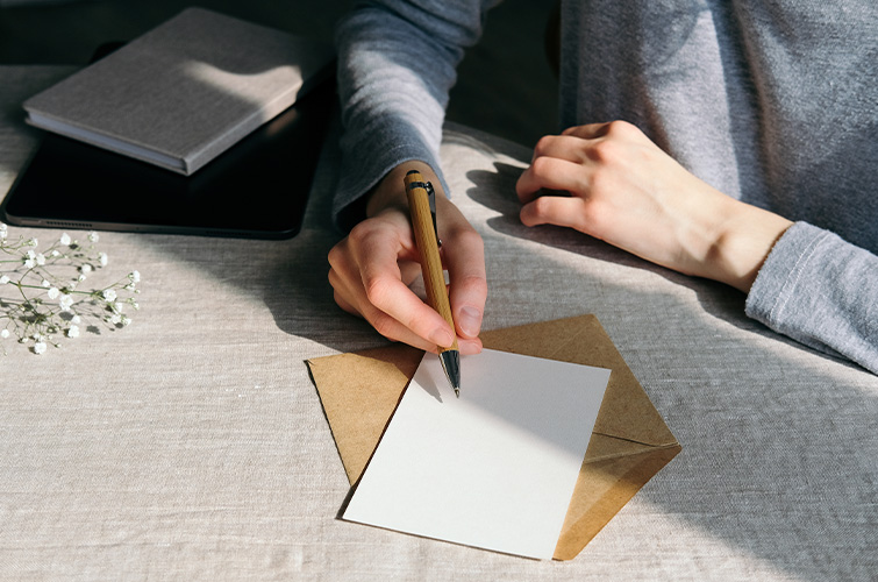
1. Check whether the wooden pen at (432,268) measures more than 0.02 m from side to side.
no
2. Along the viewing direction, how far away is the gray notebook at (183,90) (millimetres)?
~635 mm
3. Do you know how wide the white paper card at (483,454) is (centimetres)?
~10.1 cm
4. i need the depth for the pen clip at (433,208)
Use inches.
~20.8 in
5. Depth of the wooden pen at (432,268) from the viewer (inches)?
~19.5 in
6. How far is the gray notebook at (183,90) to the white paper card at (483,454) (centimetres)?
~32.3 cm
